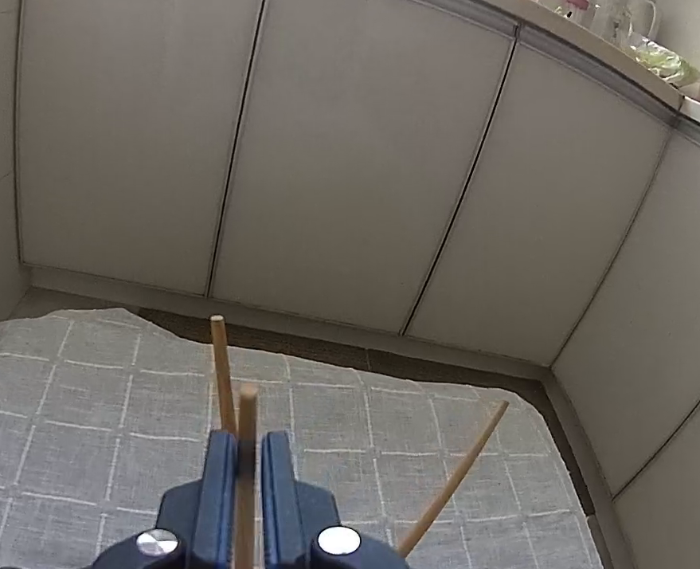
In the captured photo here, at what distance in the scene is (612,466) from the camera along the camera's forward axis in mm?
889

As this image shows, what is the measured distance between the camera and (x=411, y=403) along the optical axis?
0.462m

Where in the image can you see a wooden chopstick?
[245, 539]

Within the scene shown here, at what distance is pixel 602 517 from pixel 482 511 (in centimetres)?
69.6

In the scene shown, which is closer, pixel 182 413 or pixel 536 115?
pixel 182 413

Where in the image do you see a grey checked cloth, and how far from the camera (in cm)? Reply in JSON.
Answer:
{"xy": [81, 426], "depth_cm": 31.7}

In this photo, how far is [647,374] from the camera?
86.8 cm

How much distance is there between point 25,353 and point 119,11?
23.17 inches

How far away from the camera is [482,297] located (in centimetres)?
106.7

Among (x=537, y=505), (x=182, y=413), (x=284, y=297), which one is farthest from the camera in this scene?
(x=284, y=297)

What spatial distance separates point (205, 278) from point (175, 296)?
0.075 m

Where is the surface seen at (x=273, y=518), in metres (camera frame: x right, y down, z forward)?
(-0.013, 0.043, 0.082)

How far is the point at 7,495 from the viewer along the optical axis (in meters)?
0.245

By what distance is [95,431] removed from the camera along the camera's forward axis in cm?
31.8

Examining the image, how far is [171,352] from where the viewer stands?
0.411 m

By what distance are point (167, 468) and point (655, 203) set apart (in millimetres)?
1062

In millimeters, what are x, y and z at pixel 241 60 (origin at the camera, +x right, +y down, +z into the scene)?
(-161, -369, 734)

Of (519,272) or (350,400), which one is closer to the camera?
(350,400)

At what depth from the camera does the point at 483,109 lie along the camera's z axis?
0.840 m
